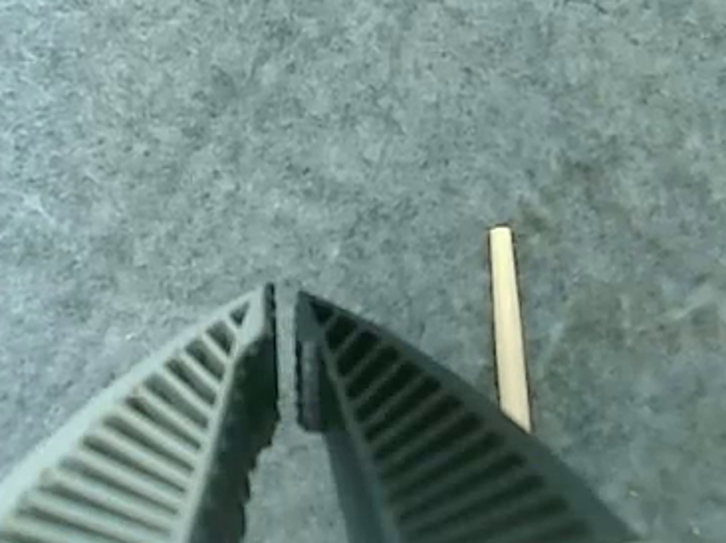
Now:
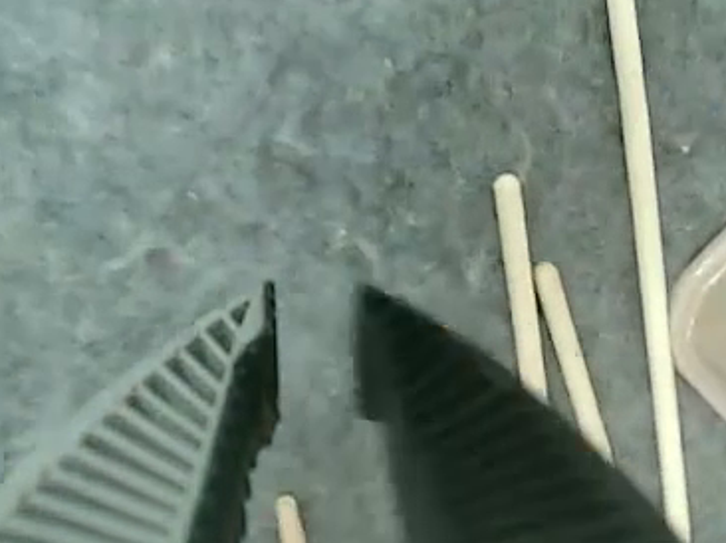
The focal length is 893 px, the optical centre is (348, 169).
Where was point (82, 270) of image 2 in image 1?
[640, 330]
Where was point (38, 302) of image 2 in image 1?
[607, 358]
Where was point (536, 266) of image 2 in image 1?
out of view
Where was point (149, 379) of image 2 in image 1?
on the gripper
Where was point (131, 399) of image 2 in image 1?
on the gripper
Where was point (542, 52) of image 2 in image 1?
out of view
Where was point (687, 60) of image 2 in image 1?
out of view
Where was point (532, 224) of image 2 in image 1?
out of view
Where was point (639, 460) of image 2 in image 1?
out of view
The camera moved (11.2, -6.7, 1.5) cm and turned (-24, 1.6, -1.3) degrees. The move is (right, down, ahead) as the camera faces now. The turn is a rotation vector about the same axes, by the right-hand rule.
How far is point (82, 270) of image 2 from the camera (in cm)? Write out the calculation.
Match in image 1: (640, 330)
Lens distortion: small
Without the rotation = (640, 330) rotated by (24, -1.6, 1.3) degrees = (616, -43)
Disparity in x = 616 − 82 = 534 px
Pixels from centre = 616 − 348 = 268 px
Depth = (focal length × move right − pixels from centre × move ahead) / disparity = (893 × 11.2 − 268 × 1.5) / 534 = (10001.6 − 402) / 534 = 9599.6 / 534 = 18.0 cm
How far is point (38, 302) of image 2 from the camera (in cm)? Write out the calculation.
Match in image 1: (607, 358)
Lens distortion: small
Without the rotation = (607, 358) rotated by (24, -1.6, 1.3) degrees = (580, -16)
Disparity in x = 580 − 38 = 542 px
Pixels from centre = 580 − 348 = 232 px
Depth = (focal length × move right − pixels from centre × move ahead) / disparity = (893 × 11.2 − 232 × 1.5) / 542 = (10001.6 − 348) / 542 = 9653.6 / 542 = 17.8 cm
